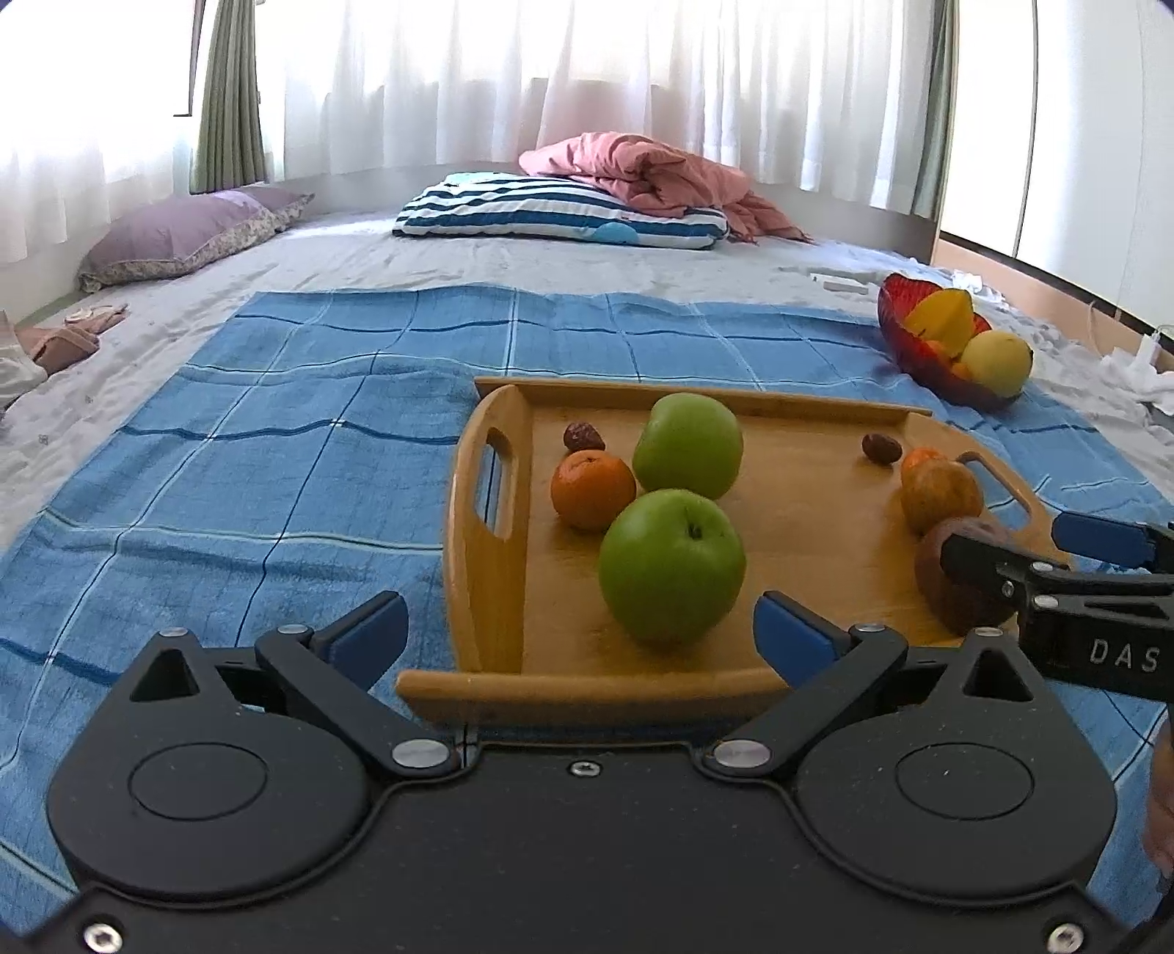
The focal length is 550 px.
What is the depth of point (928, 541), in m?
0.23
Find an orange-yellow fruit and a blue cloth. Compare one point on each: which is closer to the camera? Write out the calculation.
Orange-yellow fruit: pixel (593, 485), depth ≈ 25.3 cm
Blue cloth: pixel (279, 485), depth ≈ 28.0 cm
Comparison: 25.3 < 28.0
Closer: orange-yellow fruit
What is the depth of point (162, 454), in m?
0.30
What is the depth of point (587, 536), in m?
0.27
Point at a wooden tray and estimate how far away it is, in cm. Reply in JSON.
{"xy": [540, 650], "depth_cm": 20.6}
